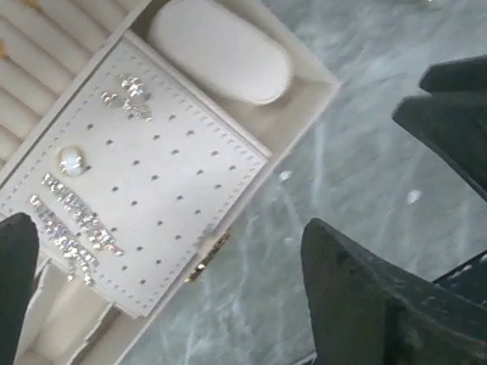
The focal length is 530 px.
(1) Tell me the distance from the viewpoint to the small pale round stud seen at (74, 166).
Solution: 25.2 centimeters
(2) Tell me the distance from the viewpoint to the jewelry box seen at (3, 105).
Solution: 24.8 centimeters
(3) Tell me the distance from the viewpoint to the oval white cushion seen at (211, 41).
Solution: 25.1 centimeters
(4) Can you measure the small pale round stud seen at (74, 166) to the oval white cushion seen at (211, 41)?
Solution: 8.8 centimeters
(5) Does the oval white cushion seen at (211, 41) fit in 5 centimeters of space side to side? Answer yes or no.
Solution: Yes
